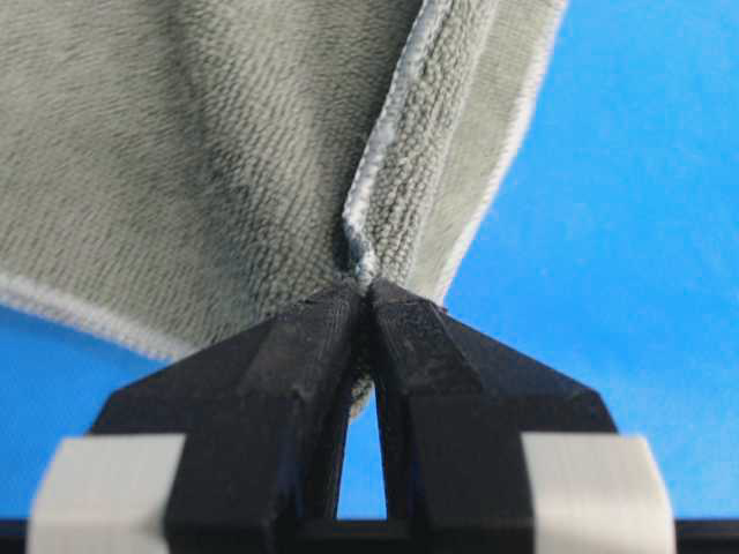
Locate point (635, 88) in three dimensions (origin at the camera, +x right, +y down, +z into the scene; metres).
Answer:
(0.099, -0.065, 0.259)

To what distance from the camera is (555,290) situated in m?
0.26

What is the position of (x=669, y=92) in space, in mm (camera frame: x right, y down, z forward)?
(113, -65, 265)

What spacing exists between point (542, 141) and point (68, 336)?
6.36 inches

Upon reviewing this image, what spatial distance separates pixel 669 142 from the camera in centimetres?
26.7

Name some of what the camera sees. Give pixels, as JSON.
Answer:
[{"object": "towel", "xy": [198, 151]}]

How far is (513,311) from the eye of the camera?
25.0cm

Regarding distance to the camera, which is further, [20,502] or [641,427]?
[641,427]

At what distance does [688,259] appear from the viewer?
0.898 ft

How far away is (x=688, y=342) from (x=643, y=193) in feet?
0.20

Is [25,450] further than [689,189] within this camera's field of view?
No

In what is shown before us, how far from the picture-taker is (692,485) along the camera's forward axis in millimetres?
283

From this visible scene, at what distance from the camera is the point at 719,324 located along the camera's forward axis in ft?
0.92

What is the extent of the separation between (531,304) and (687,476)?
100 mm

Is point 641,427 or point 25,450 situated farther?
point 641,427

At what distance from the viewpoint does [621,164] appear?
26.0cm

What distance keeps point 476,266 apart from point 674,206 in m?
0.09

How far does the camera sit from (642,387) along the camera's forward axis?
0.27 meters
